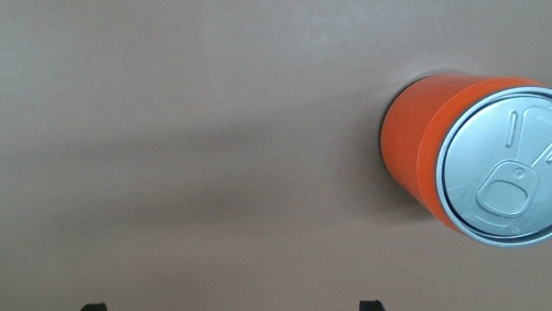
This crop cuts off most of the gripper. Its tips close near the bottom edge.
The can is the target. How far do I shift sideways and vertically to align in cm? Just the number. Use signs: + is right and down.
25.1, -2.6
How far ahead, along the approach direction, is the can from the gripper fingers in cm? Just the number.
26.2
